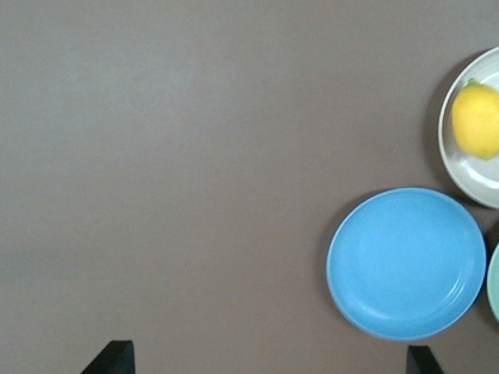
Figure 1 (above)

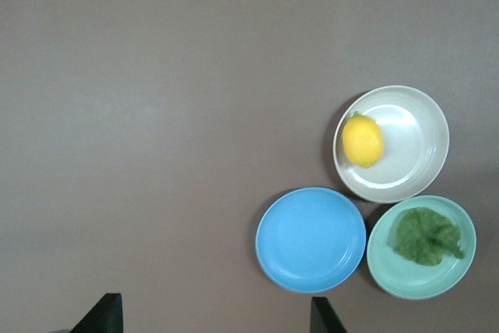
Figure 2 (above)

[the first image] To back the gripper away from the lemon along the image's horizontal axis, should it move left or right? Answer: Left
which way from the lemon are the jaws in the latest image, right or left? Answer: Left
